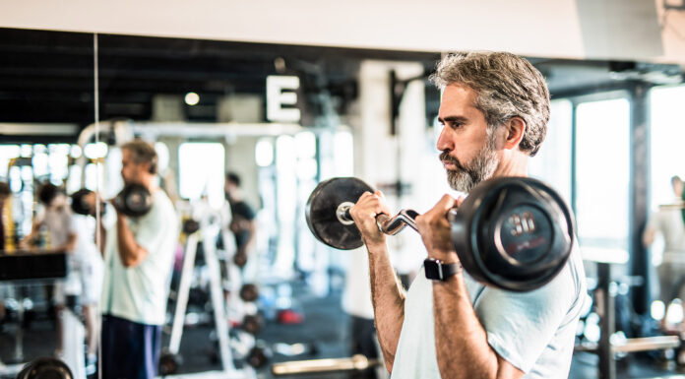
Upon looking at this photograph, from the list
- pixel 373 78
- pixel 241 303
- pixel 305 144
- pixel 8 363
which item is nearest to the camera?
pixel 8 363

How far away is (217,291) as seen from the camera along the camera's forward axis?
14.6 ft

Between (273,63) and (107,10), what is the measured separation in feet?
3.49

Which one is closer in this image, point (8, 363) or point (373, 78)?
point (8, 363)

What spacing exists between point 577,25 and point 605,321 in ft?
5.54

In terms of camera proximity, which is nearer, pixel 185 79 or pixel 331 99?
pixel 331 99

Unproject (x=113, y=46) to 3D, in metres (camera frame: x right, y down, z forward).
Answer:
(-1.05, -0.66, 2.63)

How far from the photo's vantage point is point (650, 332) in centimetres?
404

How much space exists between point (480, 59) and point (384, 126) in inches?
113

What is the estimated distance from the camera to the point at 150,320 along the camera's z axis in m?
3.04

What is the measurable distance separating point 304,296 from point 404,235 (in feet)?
12.3

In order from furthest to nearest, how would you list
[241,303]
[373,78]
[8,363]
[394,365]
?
[241,303], [373,78], [8,363], [394,365]

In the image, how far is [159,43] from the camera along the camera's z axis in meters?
2.67

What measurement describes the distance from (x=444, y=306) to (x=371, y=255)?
522 millimetres

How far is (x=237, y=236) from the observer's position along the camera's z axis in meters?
5.07

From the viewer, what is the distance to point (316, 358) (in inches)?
196

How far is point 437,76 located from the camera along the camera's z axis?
136 centimetres

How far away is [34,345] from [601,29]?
3.46 m

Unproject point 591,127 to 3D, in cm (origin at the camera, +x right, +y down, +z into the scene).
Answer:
(177, -44, 409)

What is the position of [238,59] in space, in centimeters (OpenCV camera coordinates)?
(-81, -101, 445)

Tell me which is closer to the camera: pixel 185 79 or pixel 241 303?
pixel 241 303

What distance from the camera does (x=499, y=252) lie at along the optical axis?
88 centimetres

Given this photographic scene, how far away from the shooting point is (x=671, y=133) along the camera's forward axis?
3.90 metres
